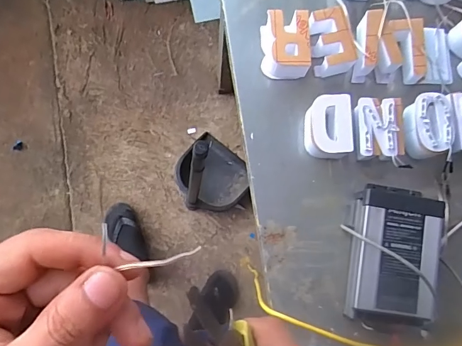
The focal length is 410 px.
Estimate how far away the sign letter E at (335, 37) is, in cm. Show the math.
Endpoints: (326, 8), (337, 74)
Physical size ≈ 10.2 cm
Size in the image = sqrt((337 - 326)^2 + (74 - 8)^2) = 67 px
Distance = focal length * physical size / size in the image = 410 * 10.2 / 67 = 62.4 cm
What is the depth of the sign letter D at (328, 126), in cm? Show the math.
Endpoints: (328, 94), (328, 158)
Physical size ≈ 9.3 cm
Size in the image = 158 - 94 = 64 px
Distance = focal length * physical size / size in the image = 410 * 9.3 / 64 = 59.6 cm
